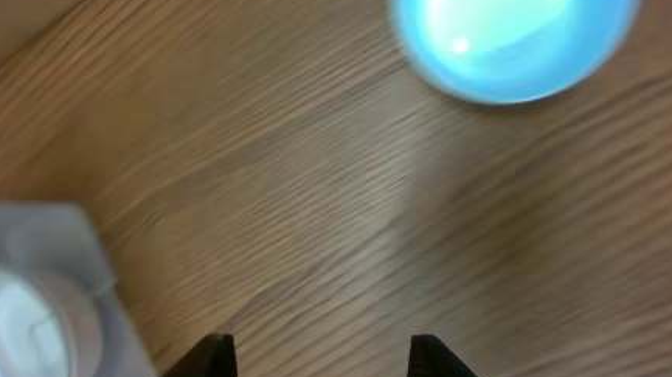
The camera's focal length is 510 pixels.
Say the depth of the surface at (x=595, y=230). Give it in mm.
311 millimeters

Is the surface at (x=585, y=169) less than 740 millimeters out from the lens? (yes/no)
yes

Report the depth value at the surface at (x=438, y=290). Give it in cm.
33.1 centimeters

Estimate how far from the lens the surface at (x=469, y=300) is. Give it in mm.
327 millimeters

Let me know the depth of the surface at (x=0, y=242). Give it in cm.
33.2 centimeters

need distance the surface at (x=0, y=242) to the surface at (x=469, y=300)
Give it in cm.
31.6 centimeters

